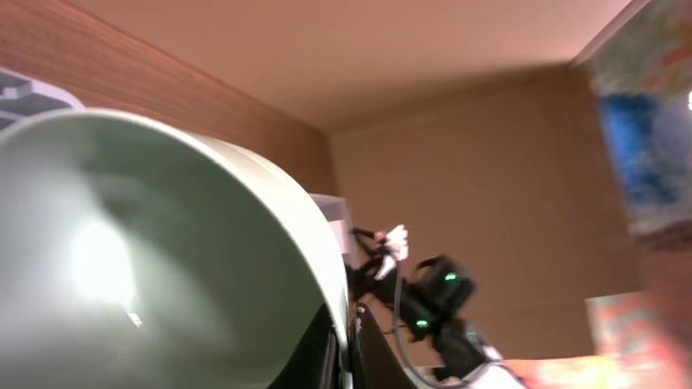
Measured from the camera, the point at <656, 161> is 194.5 cm away.
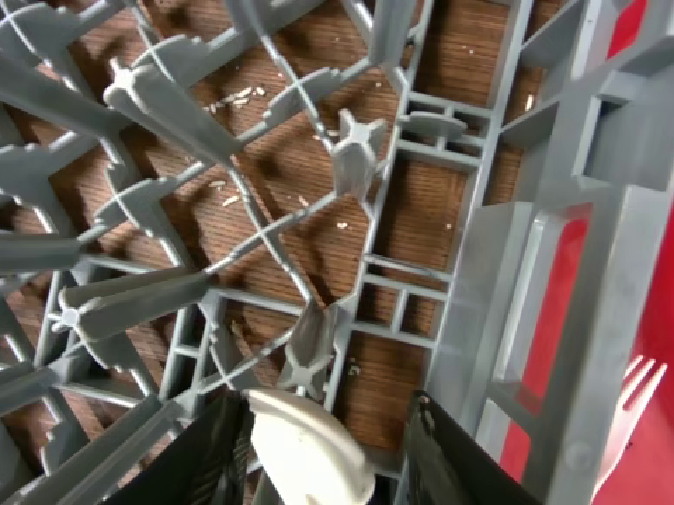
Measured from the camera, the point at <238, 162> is 18.9 cm away.
